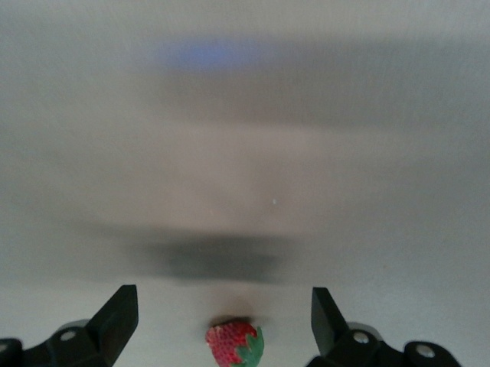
remaining TCP advance to the red strawberry at (235,343), in meters? A rough figure will do.
0.01 metres

how far should the hand go to the side and up or down to be in front of the red strawberry at (235,343)
In meters, please. A rough figure will do.
0.00 metres to the right, 0.04 metres down

